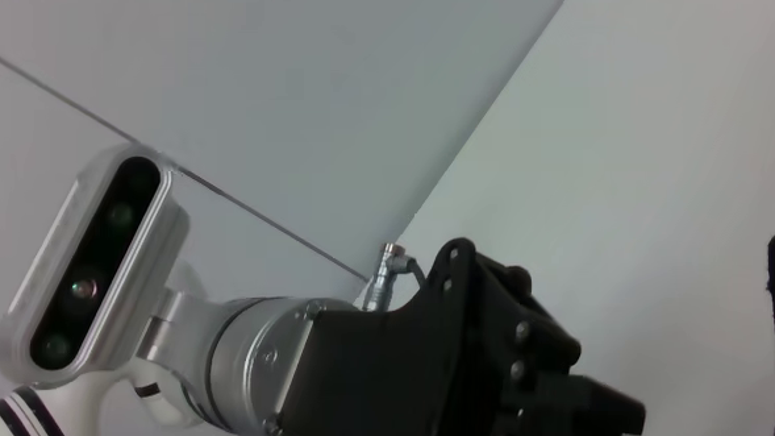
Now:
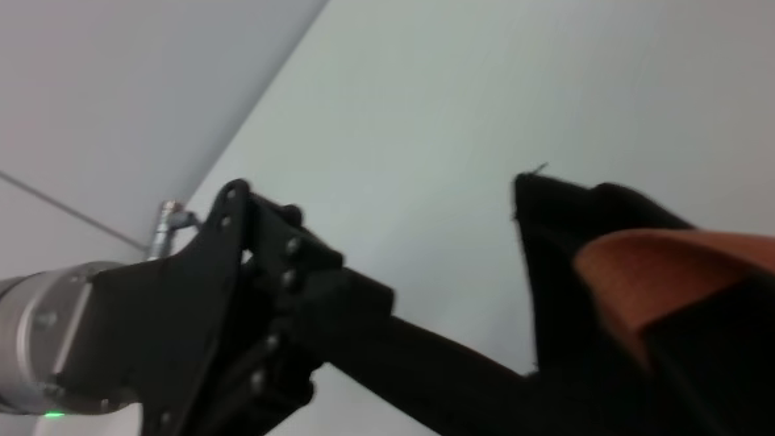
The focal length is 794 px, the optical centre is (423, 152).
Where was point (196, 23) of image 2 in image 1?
[411, 62]
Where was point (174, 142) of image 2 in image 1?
[389, 178]
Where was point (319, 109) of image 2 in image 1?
[527, 146]
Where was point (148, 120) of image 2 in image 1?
[366, 156]
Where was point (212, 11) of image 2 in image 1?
[426, 50]
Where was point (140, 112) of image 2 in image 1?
[359, 149]
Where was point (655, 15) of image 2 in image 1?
out of view
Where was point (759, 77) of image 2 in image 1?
out of view
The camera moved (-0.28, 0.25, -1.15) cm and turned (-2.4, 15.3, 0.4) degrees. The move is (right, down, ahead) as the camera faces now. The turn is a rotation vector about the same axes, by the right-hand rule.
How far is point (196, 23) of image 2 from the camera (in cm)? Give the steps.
Match in image 1: (411, 62)
Lens distortion: small
With the camera's turn undone = (411, 62) rotated by (2.4, -15.3, -0.4) degrees = (191, 24)
Shift in x = 191 - 196 = -5 px, too small to triangulate
Depth by eye: about 75.6 cm
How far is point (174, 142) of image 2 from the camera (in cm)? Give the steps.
Match in image 1: (389, 178)
Lens distortion: small
With the camera's turn undone = (389, 178) rotated by (2.4, -15.3, -0.4) degrees = (169, 146)
Shift in x = 169 - 174 = -5 px, too small to triangulate
Depth by eye: about 77.1 cm
